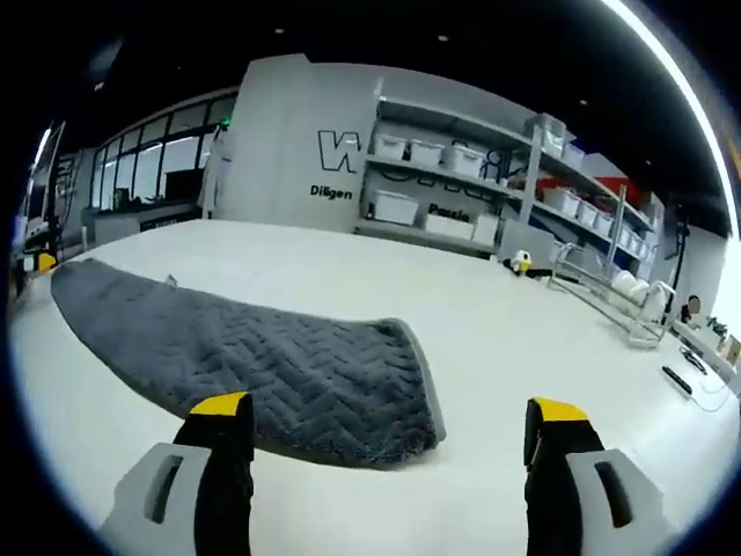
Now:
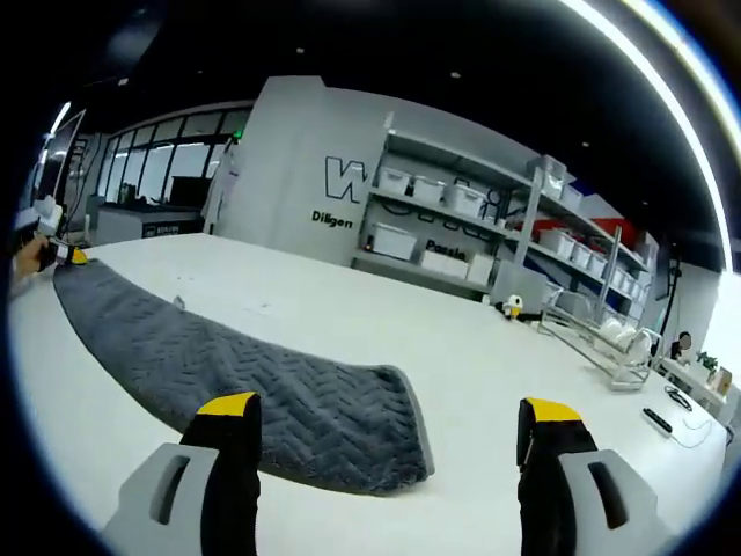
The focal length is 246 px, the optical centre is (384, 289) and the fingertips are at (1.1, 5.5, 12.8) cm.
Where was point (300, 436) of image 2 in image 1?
[287, 400]
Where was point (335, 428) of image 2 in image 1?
[327, 388]
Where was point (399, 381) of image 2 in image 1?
[402, 334]
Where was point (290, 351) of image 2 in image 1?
[281, 312]
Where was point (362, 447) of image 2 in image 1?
[359, 410]
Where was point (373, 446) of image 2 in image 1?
[372, 409]
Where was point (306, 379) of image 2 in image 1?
[297, 338]
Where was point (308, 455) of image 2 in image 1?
[294, 422]
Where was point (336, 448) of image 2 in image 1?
[328, 413]
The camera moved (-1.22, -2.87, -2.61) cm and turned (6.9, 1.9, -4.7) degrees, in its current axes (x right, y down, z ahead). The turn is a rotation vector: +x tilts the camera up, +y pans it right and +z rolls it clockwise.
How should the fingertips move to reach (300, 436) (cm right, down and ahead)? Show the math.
Same point in image 1: (287, 400)
Lens distortion: significant, but it mostly cancels in the depth
With the camera's turn undone = (287, 400) rotated by (-6.9, -1.9, 4.7) degrees = (260, 430)
Parallax in x = 260 − 300 = -40 px
Pixels from centre = 260 − 384 = -124 px
Depth = (focal length × move right − pixels from centre × move ahead) ÷ parallax = (246 × (-1.22) − (-124) × (-2.61)) ÷ (-40) = (-300.12 − 323.64) ÷ (-40) = -623.76 ÷ (-40) = 15.6 cm
Right of the camera ≈ -6.4 cm
Down from the camera ≈ 11.3 cm
Offset = (right, down, depth) − fingertips = (-6.4, 11.3, 15.6) − (1.1, 5.5, 12.8) = (-7.5, 5.8, 2.8) cm
Is that point where the fingertips would close? no
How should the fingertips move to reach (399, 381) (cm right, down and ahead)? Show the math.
Same point in image 1: (402, 334)
Lens distortion: too large to triangulate
Depth by eye ≈ 26.0 cm
Right of the camera ≈ 1.7 cm
Down from the camera ≈ 10.2 cm
Offset = (right, down, depth) − fingertips = (1.7, 10.2, 26.0) − (1.1, 5.5, 12.8) = (0.6, 4.7, 13.2) cm
Is that point where the fingertips would close? no
